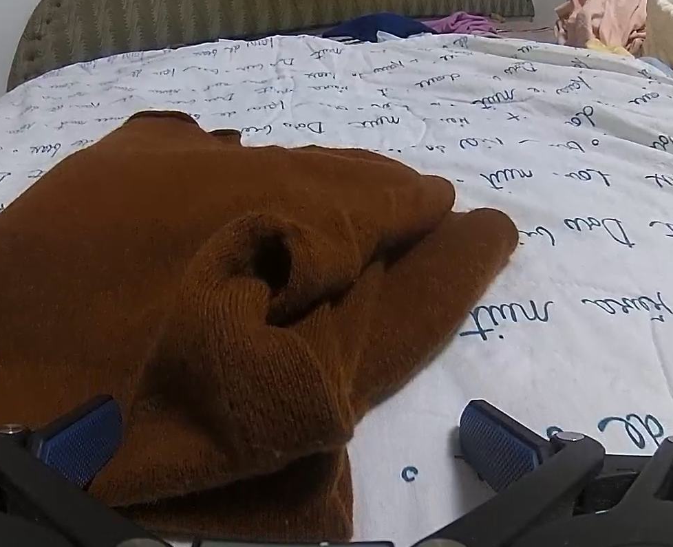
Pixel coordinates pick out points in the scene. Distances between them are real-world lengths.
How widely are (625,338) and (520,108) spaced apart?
32.3 centimetres

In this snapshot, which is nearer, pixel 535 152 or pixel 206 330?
pixel 206 330

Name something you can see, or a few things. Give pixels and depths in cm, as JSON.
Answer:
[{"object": "garment", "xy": [162, 249], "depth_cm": 18.2}]

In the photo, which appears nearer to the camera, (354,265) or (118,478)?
(118,478)

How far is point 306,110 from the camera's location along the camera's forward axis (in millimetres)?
465

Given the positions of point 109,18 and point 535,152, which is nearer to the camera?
point 535,152

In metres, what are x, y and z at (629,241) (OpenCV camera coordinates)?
(0.157, -0.017, 0.242)

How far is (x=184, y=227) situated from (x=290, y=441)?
4.35 inches

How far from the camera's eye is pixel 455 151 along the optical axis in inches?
14.05

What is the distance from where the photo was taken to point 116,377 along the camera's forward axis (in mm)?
149

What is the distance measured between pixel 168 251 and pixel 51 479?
0.123 meters

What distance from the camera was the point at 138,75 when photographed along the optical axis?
63.8 cm

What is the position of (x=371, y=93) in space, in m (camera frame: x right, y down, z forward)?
(0.039, -0.189, 0.516)

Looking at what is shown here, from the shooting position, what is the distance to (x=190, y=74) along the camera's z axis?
2.064ft

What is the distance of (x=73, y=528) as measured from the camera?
0.184 feet

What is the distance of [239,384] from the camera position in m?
0.107

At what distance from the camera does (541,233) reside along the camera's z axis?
0.832ft

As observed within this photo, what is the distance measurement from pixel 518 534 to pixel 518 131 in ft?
1.241
